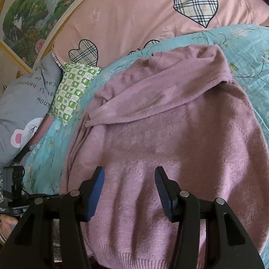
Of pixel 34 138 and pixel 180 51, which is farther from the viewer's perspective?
pixel 34 138

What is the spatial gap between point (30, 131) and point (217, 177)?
71.7cm

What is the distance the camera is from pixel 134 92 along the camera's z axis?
33.7cm

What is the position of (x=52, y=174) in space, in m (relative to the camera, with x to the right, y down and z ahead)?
(-0.306, 0.146, 0.392)

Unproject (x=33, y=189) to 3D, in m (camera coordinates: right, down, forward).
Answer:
(-0.449, 0.241, 0.400)

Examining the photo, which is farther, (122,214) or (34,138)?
(34,138)

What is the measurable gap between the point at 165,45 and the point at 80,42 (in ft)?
1.370

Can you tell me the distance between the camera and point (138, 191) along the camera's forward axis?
0.184 metres

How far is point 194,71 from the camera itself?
25.2cm

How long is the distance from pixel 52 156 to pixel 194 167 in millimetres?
533

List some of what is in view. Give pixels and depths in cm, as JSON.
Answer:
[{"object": "soft pink knitted sweater", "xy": [172, 134], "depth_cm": 21.8}]

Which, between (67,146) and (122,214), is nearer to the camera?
(122,214)

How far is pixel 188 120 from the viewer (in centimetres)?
21.5

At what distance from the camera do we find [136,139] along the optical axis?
0.830 feet

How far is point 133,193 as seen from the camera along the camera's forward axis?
18.4 centimetres

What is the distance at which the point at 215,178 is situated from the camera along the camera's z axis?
13.0 centimetres

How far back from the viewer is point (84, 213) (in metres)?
0.061

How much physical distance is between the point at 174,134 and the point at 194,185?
0.319ft
